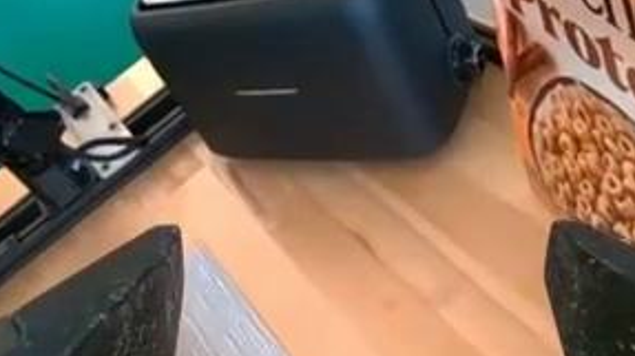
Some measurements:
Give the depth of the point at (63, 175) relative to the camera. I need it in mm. That's 697 mm.
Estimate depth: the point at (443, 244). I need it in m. Around 0.525 m.
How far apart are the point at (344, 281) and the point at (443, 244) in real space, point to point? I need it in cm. My estimate is 7.8 cm.
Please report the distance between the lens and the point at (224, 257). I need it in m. Somewhere near 0.604 m.
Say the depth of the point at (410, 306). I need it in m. I'd say 0.502 m.
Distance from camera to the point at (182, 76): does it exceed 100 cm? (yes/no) No.
